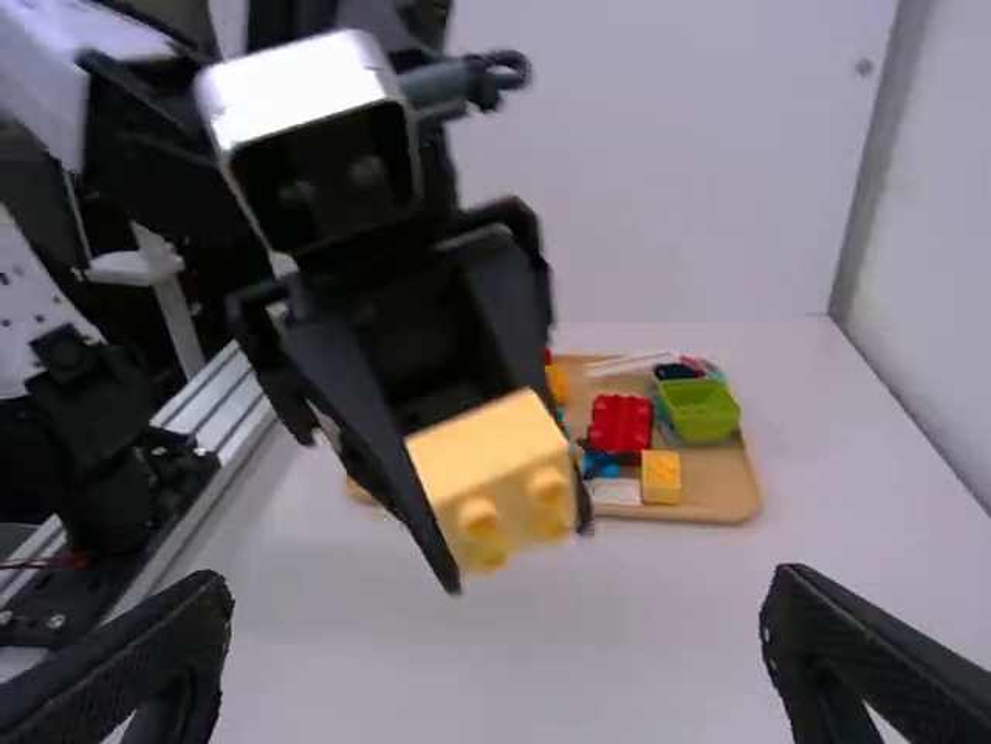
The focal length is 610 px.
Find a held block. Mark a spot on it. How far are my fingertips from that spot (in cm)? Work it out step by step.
Where the fingertips would meet: at (501, 602), depth ≈ 9.5 cm
Held block: at (494, 473), depth ≈ 12.4 cm
Ahead = object depth - fingertip depth = 12.4 - 9.5 = 2.9 cm
Right of the fingertips ≈ -0.1 cm
Down from the fingertips ≈ -1.6 cm
Distance = √(ahead² + right² + down²) = √(2.9² + (-0.1)² + (-1.6)²) = 3.3 cm
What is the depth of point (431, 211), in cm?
18.6
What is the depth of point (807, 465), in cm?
57.1
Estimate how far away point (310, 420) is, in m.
0.206
